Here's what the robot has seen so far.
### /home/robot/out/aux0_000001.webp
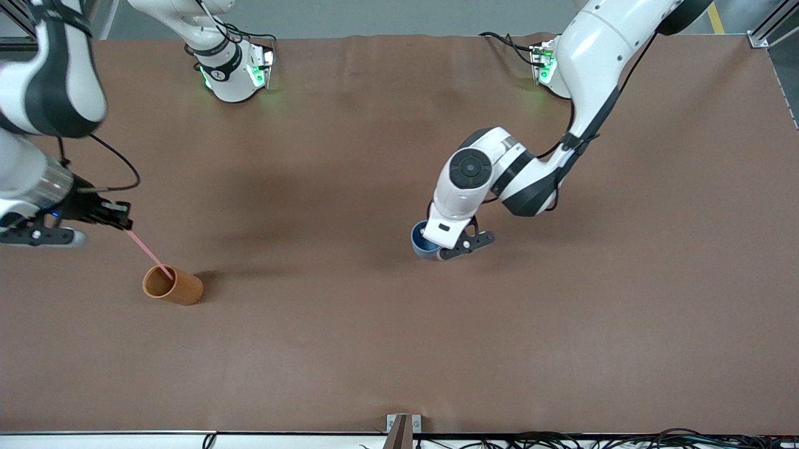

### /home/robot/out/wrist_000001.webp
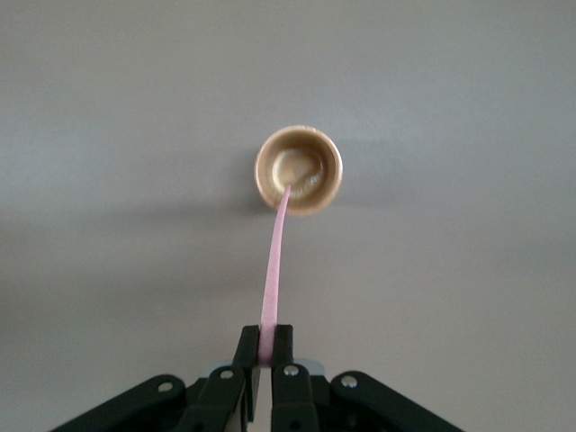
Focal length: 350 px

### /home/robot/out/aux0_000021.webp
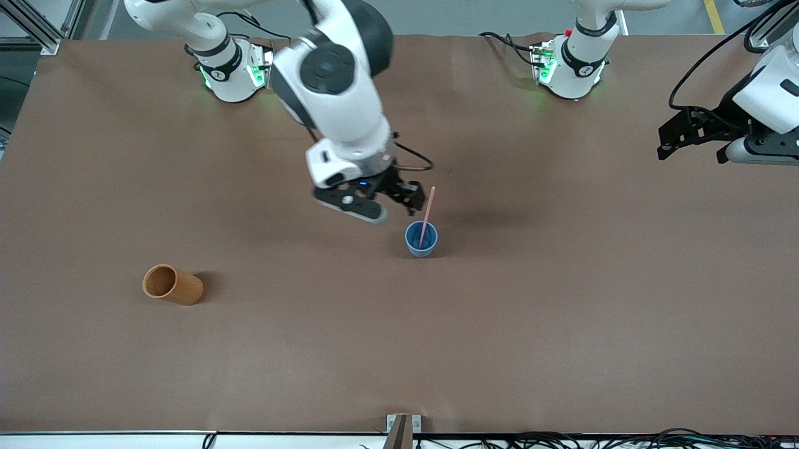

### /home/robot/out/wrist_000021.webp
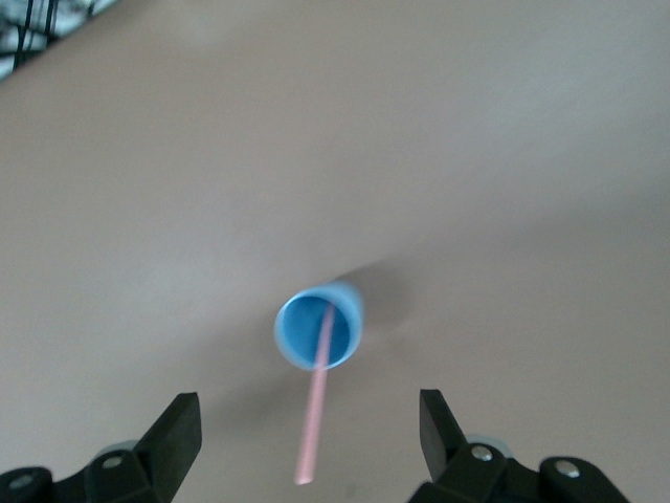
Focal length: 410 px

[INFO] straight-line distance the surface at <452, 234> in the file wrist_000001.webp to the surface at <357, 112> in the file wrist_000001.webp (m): 0.196
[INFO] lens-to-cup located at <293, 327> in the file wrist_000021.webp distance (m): 0.443
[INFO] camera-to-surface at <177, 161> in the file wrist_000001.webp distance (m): 0.440
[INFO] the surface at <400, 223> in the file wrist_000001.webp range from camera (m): 0.444
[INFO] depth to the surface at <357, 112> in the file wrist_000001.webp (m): 0.427
